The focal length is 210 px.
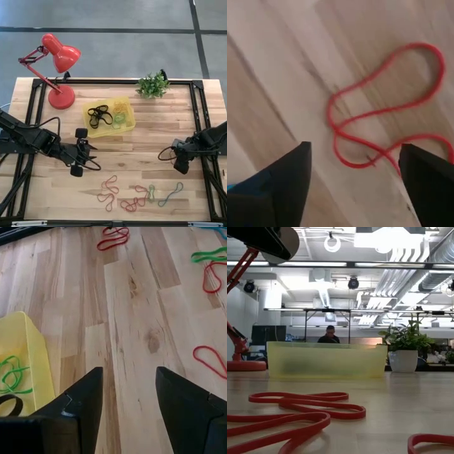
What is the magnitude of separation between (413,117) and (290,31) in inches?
3.36

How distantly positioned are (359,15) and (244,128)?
106 mm

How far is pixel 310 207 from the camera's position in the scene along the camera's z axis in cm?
14.5

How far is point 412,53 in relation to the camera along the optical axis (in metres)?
0.104

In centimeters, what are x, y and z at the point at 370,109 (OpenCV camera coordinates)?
(1.7, -0.2, 11.7)

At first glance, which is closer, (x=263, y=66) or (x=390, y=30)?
(x=390, y=30)

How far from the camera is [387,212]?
0.130 meters

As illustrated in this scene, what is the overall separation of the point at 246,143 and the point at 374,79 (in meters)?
0.102

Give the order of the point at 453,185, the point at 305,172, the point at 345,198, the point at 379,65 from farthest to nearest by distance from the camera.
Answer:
the point at 345,198, the point at 379,65, the point at 305,172, the point at 453,185

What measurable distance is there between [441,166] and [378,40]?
68 millimetres

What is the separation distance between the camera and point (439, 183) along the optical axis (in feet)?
0.230

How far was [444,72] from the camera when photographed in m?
0.102

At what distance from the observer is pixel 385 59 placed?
0.109 metres

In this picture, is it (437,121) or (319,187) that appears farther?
(319,187)

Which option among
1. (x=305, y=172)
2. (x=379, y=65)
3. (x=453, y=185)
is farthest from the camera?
(x=379, y=65)

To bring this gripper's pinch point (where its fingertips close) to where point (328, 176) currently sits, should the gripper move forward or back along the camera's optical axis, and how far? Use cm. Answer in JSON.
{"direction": "forward", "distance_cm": 2.6}

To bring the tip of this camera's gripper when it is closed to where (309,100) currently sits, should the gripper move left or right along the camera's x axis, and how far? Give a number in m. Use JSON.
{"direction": "left", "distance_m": 0.029}

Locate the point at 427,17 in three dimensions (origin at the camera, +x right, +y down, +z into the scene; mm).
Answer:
(42, -47, 99)

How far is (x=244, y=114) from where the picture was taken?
0.463 feet

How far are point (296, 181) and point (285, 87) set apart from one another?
68 mm

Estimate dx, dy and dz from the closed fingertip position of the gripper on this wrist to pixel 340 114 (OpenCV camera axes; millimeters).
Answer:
(-10, -18, 14)

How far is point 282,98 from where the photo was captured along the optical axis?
130 millimetres

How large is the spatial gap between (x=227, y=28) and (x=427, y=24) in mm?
119

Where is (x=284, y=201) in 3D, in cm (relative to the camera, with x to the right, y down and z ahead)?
(-1.8, 2.9, 6.6)

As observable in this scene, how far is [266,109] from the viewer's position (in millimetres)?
136

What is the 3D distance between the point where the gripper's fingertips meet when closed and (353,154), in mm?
19
